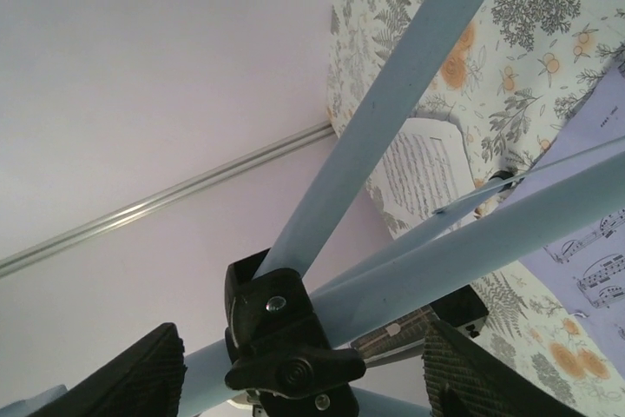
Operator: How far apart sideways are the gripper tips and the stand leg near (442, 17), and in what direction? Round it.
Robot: 3 cm right
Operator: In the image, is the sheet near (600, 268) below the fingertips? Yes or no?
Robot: no
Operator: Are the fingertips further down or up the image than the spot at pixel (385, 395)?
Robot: up
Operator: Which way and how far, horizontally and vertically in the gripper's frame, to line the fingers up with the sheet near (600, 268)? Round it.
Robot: 24 cm right, 10 cm down
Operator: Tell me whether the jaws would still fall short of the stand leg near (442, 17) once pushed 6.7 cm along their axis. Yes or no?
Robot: no
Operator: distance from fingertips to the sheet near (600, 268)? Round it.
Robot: 33 cm
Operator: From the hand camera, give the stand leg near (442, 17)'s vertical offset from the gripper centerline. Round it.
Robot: 8 cm up
